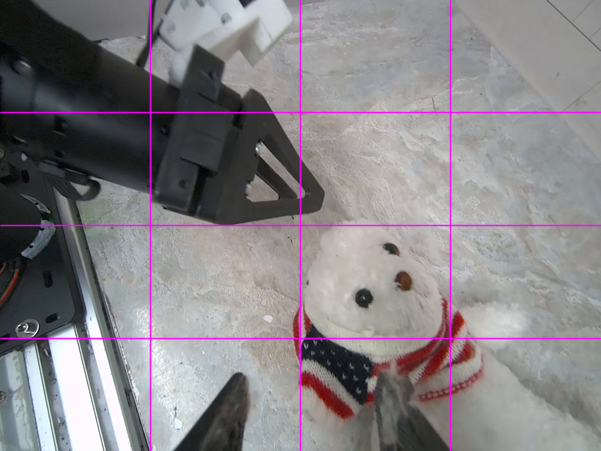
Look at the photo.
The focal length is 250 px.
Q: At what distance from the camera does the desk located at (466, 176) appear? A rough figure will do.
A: 362 mm
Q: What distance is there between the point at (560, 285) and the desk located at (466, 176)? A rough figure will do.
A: 174 mm
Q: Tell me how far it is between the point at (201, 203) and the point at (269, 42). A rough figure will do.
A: 108 mm
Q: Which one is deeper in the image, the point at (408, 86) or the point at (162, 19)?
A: The point at (408, 86)
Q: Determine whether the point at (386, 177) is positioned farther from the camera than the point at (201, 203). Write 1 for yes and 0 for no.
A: 1
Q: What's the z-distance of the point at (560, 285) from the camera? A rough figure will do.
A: 312 mm
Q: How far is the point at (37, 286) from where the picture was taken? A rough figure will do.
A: 231 mm
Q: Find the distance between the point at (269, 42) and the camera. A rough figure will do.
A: 166 mm
